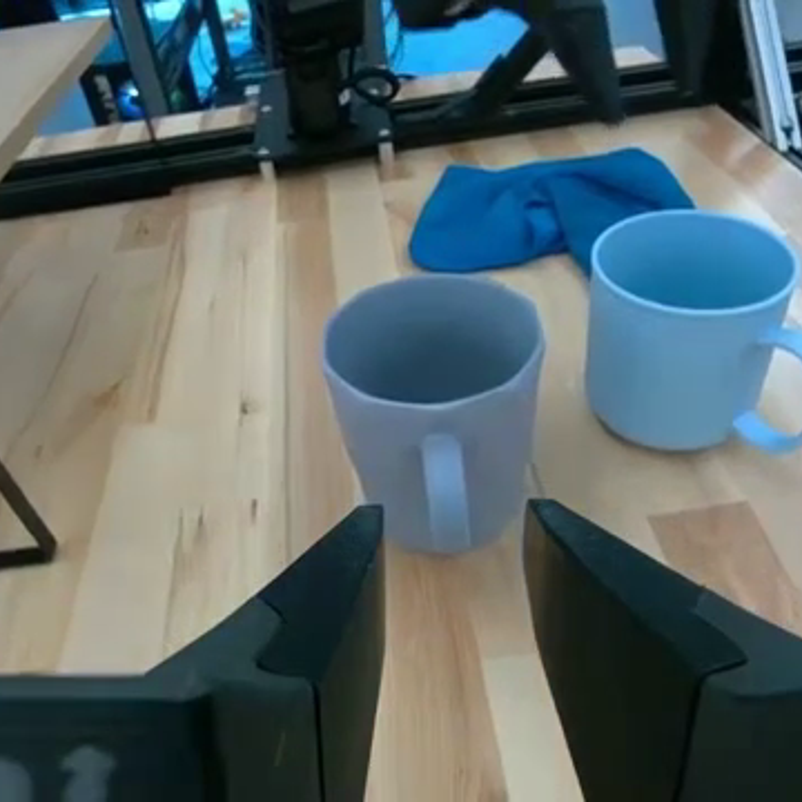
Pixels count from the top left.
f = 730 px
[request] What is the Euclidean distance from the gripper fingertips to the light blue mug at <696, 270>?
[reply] 29.6 centimeters
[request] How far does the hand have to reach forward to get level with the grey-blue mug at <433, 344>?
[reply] 22.2 centimeters
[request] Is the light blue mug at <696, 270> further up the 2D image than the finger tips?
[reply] yes
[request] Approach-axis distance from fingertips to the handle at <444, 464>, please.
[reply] 13.4 centimeters
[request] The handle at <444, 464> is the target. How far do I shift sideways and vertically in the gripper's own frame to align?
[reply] 1.0 centimeters right; 4.9 centimeters down
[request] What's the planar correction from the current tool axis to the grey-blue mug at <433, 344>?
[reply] 1.1 centimeters right; 2.9 centimeters down
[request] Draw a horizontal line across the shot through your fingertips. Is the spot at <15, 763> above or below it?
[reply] below
